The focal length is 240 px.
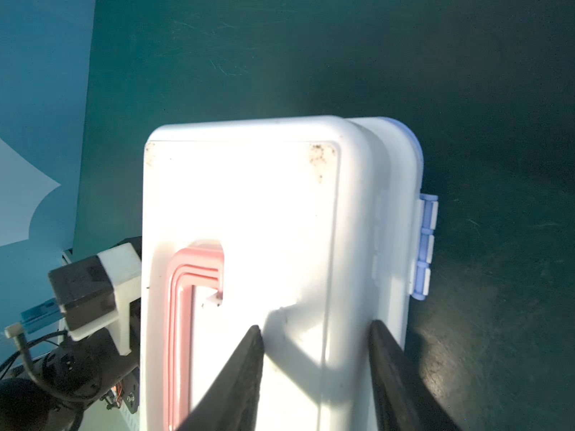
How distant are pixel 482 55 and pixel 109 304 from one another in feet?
0.98

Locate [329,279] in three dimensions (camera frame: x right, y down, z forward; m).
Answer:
(0.014, 0.020, 0.081)

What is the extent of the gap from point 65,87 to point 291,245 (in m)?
0.64

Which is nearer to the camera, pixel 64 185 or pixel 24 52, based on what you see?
pixel 24 52

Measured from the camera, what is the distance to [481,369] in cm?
15.7

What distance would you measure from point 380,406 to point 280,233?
6.4cm

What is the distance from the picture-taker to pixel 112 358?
0.719 ft

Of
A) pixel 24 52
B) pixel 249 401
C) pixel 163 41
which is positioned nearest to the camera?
pixel 249 401

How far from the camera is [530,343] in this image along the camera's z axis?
14.1 cm

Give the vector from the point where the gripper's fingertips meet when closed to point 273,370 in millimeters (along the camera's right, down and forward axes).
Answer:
(-13, 10, 1)

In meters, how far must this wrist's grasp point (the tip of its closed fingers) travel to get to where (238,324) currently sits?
0.03

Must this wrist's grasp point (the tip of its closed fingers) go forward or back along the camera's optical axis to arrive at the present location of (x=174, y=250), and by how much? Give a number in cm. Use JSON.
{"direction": "forward", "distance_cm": 4.0}

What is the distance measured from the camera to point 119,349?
0.712 feet

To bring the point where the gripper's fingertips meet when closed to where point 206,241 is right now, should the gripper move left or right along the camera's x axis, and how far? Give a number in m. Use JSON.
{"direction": "left", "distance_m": 0.046}

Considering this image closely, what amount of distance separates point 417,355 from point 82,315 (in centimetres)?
24.1

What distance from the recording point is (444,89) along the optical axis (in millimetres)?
156

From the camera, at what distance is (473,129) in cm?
14.8

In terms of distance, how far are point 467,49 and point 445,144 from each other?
6.0cm

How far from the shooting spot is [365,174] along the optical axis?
0.08 m

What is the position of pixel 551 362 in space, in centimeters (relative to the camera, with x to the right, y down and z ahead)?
(16.1, 8.4, 13.6)

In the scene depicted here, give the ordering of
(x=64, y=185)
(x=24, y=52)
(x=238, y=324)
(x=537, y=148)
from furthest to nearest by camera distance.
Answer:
(x=64, y=185) → (x=24, y=52) → (x=537, y=148) → (x=238, y=324)

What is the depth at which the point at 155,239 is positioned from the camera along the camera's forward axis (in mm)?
141

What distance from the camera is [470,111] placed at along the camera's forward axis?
14.9 centimetres

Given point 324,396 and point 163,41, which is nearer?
point 324,396

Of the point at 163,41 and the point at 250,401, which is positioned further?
the point at 163,41

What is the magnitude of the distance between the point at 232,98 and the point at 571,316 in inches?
12.81

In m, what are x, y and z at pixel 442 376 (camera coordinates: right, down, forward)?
(0.114, 0.110, 0.171)
